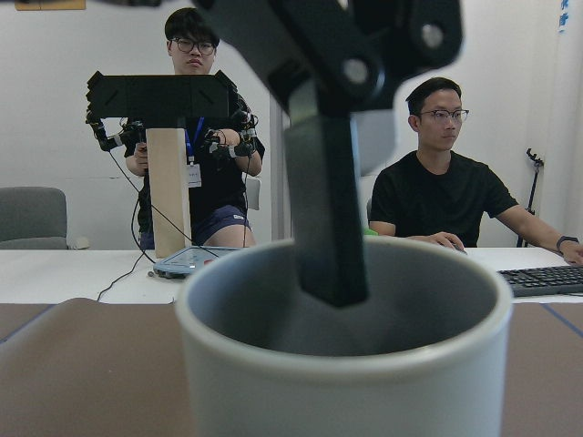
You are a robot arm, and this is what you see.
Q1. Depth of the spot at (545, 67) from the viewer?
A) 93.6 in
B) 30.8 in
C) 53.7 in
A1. A

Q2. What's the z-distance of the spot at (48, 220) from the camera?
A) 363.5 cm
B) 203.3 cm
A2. B

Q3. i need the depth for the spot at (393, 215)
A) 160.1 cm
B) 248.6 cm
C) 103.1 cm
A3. A

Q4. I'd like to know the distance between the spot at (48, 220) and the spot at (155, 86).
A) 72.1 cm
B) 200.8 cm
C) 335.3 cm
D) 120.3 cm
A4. D

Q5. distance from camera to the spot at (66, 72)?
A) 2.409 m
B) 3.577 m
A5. A

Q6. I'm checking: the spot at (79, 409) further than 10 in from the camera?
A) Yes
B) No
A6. A

